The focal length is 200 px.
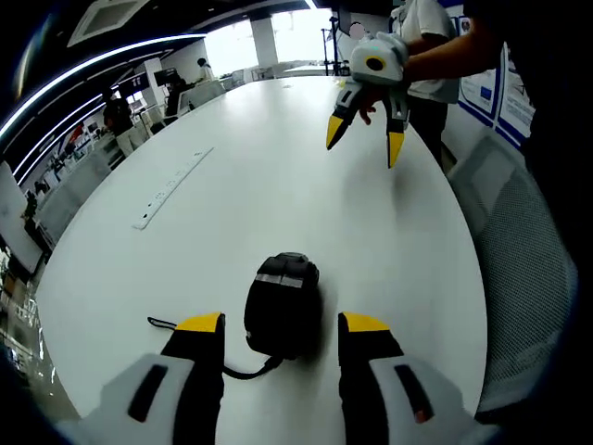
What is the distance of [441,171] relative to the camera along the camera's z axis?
12.54 inches

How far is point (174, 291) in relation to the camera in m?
0.212

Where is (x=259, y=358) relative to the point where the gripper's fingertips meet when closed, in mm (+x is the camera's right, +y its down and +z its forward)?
(-33, 72, 42)

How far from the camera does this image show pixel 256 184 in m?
0.334

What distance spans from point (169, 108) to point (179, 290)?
130.00 inches

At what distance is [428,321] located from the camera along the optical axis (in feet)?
0.506

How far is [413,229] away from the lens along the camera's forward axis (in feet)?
0.773

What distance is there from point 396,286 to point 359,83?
0.281m

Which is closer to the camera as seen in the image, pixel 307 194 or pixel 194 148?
pixel 307 194

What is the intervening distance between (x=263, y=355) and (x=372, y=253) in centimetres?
16.8

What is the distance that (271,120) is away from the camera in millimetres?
562

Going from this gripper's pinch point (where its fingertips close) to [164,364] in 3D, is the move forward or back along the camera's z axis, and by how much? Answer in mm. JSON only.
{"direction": "back", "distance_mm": 66}

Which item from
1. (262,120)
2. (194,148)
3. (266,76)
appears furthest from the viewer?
(266,76)

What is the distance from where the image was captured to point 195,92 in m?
1.064

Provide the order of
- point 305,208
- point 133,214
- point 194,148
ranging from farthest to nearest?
1. point 194,148
2. point 133,214
3. point 305,208

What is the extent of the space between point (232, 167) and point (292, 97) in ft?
2.091

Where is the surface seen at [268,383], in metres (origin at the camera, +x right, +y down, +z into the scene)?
(-0.021, 0.150, 0.140)

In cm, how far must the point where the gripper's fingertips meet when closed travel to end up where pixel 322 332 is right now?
7.8

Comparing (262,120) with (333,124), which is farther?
(262,120)

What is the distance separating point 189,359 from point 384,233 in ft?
0.817

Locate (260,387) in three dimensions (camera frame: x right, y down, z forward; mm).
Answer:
(-28, 154, 137)

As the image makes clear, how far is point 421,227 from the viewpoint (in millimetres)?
235

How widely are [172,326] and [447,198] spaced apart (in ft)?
1.517

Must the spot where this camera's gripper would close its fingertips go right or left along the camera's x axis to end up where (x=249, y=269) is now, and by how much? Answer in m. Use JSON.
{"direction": "left", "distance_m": 0.052}

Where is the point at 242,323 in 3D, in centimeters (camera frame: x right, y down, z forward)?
(-5.1, 10.4, 18.4)

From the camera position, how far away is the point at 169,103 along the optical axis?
2.207 metres

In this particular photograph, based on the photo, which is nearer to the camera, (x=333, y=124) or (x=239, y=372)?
(x=239, y=372)
